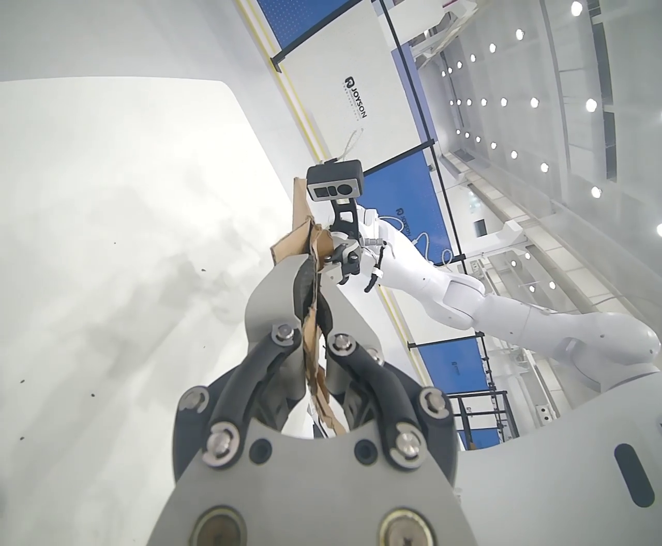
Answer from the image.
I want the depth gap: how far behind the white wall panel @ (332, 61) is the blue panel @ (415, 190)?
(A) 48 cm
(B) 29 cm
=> (A) 48 cm
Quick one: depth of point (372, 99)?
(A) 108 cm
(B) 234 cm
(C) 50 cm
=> (B) 234 cm
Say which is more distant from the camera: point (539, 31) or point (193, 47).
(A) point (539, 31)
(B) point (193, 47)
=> (A) point (539, 31)
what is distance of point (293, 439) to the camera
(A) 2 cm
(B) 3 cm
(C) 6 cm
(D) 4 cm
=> (C) 6 cm
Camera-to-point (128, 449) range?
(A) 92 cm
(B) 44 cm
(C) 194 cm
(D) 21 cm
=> (D) 21 cm
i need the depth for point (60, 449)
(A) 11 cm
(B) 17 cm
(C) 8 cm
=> (B) 17 cm
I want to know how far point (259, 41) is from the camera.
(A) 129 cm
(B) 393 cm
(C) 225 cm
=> (C) 225 cm
